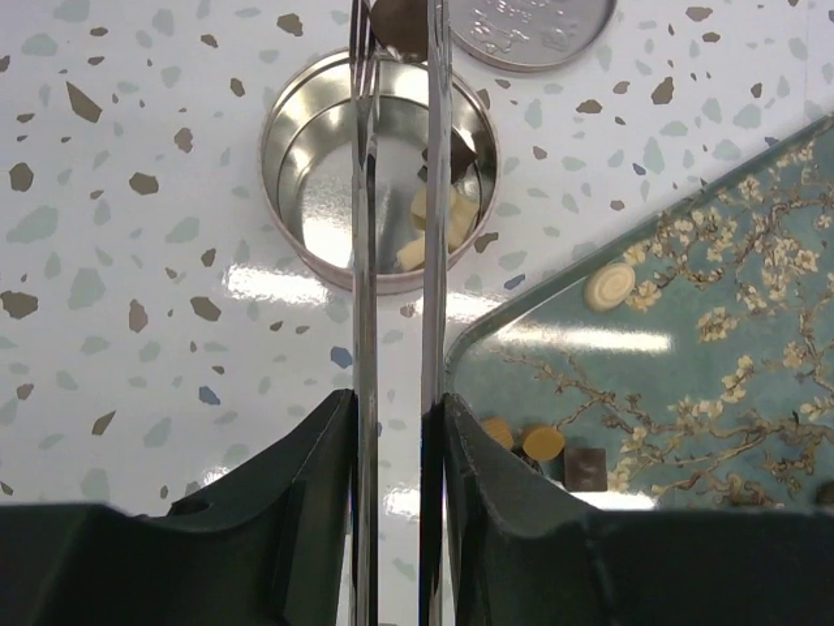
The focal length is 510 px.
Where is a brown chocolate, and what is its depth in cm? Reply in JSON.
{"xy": [587, 475], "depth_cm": 31.2}
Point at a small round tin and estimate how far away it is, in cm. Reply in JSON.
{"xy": [305, 140], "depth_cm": 33.3}
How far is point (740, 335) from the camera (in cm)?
34.7
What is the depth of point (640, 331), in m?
0.342
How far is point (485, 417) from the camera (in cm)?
32.8
